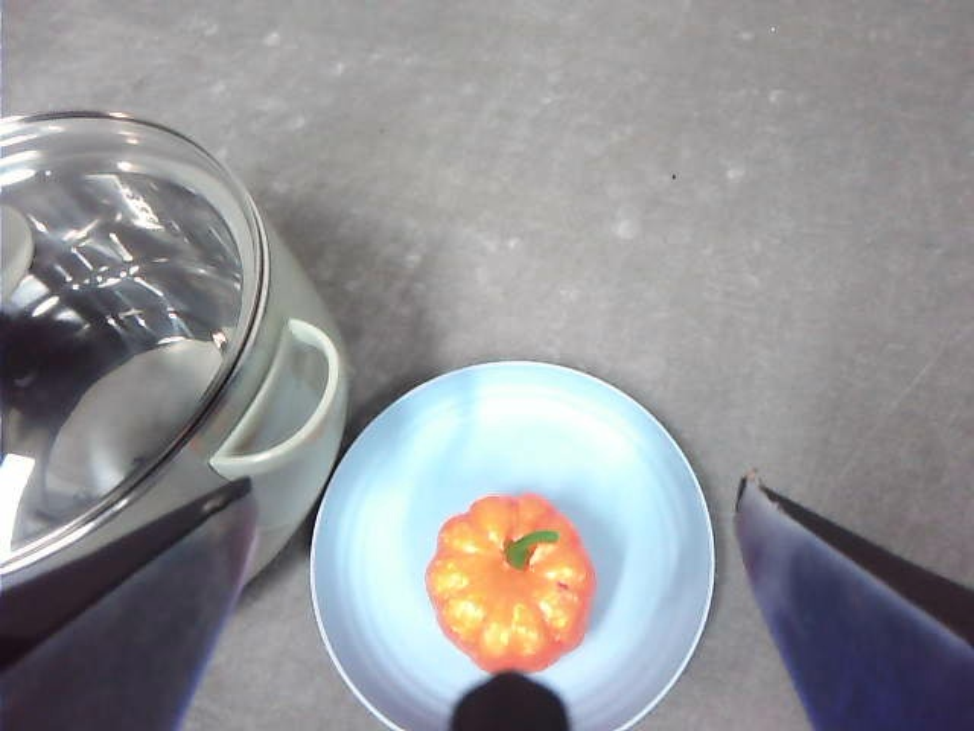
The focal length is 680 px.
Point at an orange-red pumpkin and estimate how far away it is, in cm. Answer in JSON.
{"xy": [510, 587], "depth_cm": 29.9}
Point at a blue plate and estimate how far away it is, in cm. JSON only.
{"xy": [607, 442], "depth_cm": 38.0}
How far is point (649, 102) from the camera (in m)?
0.512
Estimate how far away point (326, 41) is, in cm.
58.7
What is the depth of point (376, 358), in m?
0.427
